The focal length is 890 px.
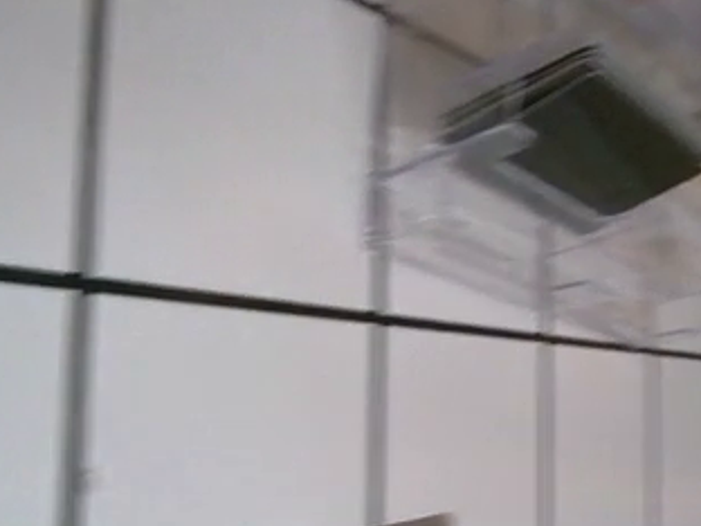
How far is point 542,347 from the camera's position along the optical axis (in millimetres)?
349

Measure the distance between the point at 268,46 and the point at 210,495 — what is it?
0.406 feet

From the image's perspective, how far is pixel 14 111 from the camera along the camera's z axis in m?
0.203

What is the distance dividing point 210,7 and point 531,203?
121 millimetres

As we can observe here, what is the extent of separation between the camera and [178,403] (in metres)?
0.225

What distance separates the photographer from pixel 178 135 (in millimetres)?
233

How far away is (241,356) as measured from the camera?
9.47 inches

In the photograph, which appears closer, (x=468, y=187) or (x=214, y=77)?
(x=214, y=77)

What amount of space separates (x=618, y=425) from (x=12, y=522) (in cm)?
27.6

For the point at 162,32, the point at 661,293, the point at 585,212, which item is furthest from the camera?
the point at 661,293

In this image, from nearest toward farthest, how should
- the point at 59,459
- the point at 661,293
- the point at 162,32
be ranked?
the point at 59,459 → the point at 162,32 → the point at 661,293

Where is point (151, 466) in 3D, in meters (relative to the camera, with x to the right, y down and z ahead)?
(-0.047, 0.049, 0.218)

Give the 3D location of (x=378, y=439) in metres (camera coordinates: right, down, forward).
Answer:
(0.009, 0.055, 0.275)

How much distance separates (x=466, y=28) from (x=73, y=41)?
15.9cm

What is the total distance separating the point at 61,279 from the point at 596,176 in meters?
0.172

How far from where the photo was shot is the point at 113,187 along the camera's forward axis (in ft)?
0.715

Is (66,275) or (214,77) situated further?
(214,77)

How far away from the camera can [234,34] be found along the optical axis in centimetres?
24.9

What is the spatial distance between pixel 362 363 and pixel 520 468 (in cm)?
9.6

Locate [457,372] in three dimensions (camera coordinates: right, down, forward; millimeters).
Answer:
(37, 38, 306)

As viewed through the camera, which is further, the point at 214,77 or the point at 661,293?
the point at 661,293

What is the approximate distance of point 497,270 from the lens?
330 millimetres

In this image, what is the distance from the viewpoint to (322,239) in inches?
10.47
